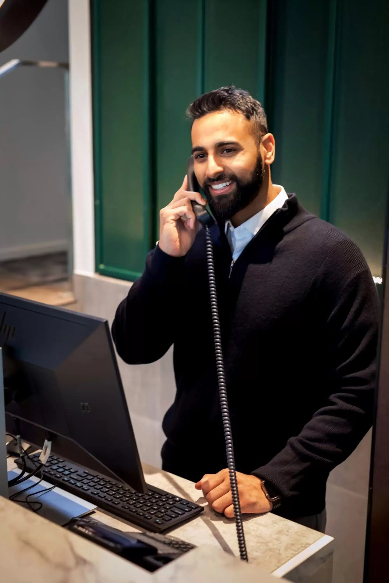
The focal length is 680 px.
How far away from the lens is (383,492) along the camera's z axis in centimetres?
122

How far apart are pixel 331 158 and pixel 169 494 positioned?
1532mm

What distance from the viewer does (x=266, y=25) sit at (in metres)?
2.60

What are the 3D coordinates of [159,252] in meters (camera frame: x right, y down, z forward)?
(-0.09, -0.11, 1.82)

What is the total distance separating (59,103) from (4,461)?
641cm

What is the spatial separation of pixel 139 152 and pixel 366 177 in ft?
4.00

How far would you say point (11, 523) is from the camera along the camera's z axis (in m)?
0.73

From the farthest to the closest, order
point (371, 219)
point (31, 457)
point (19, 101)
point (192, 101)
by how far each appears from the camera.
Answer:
1. point (19, 101)
2. point (192, 101)
3. point (371, 219)
4. point (31, 457)

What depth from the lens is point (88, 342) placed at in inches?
48.6

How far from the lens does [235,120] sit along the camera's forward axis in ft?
5.71

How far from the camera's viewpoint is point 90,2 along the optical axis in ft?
10.8

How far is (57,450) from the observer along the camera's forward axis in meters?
1.43

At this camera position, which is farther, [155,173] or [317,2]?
[155,173]

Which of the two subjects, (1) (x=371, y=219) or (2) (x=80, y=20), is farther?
(2) (x=80, y=20)

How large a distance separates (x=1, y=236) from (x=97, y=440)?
583cm

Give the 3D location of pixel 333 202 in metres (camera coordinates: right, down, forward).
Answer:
(0.52, -0.34, 2.56)

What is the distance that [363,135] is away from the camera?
2445mm

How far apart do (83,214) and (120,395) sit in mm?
2449

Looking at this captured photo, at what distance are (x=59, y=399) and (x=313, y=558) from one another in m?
0.57

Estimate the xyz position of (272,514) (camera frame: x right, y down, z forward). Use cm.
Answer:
(17, 48, 145)

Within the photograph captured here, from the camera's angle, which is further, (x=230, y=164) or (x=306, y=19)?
(x=306, y=19)

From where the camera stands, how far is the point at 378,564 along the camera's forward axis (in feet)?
4.05

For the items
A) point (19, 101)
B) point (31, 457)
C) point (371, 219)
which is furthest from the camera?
point (19, 101)
